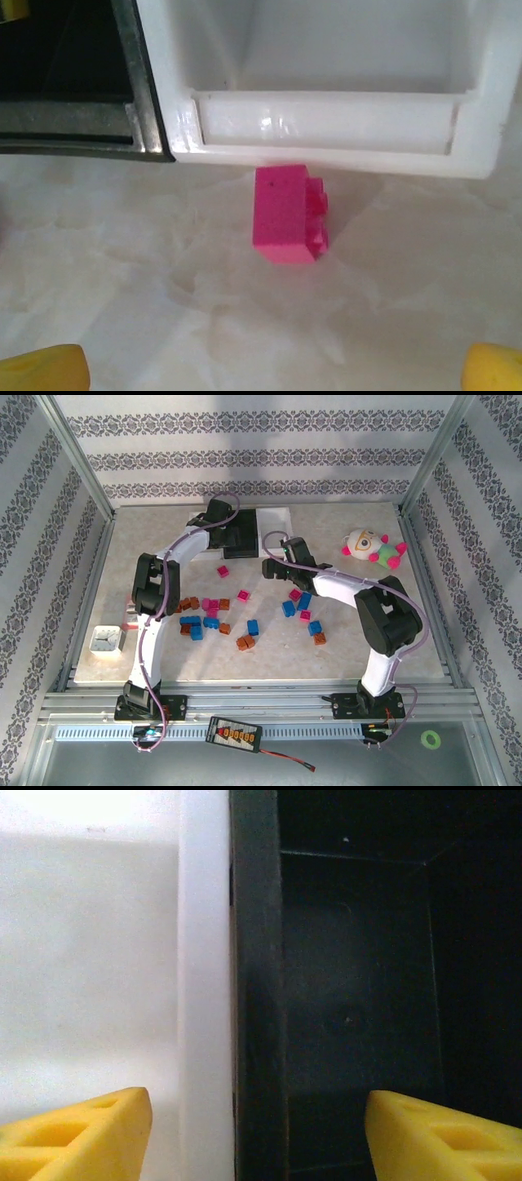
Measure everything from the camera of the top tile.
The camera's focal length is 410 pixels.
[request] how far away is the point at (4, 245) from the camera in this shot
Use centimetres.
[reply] 21.3cm
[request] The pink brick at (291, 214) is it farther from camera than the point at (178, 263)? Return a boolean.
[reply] false
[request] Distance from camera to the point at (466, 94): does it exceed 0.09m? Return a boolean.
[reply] true
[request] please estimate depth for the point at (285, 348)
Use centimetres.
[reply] 15.9cm
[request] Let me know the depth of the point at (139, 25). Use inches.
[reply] 5.6in
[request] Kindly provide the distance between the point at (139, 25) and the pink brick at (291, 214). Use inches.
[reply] 3.3in
